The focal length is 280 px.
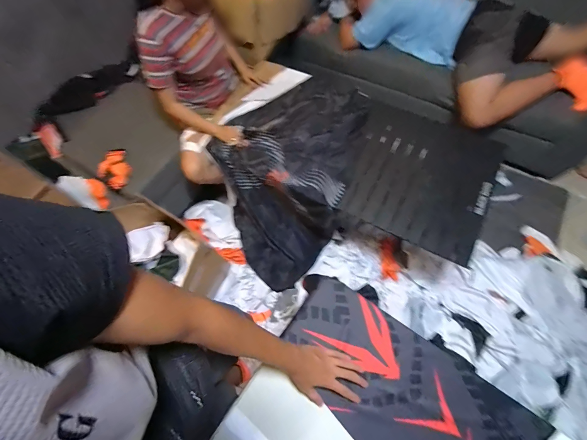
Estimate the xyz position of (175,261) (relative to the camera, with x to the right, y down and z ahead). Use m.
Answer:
(-0.485, 0.171, 1.140)

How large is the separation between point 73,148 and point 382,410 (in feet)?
5.61

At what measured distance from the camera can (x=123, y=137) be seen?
4.734 feet

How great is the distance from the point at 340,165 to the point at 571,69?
1064 millimetres

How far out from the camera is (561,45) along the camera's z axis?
1.28 meters

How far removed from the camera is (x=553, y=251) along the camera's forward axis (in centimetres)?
134.3

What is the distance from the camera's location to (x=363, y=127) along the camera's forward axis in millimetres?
1217

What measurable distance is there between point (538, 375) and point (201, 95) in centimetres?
178.9

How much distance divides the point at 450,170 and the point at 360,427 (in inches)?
38.92

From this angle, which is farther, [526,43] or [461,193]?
[526,43]

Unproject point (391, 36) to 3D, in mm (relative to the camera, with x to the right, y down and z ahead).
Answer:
(511, -960, 1449)

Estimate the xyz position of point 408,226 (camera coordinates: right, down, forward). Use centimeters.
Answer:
(43.8, 2.6, 105.9)

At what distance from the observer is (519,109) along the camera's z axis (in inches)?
51.78

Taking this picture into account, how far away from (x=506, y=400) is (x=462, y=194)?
0.75 metres

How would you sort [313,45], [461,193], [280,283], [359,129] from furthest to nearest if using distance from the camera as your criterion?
[313,45] → [280,283] → [359,129] → [461,193]

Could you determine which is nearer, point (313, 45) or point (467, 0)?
point (467, 0)

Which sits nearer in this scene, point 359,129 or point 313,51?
point 359,129

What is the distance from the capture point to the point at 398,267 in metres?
1.33

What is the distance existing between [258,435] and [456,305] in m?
1.02

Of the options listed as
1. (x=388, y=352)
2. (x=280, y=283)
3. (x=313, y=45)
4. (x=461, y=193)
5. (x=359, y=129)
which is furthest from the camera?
(x=313, y=45)

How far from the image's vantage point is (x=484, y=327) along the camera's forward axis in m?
1.13

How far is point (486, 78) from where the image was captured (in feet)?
4.33

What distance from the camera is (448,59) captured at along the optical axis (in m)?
1.39
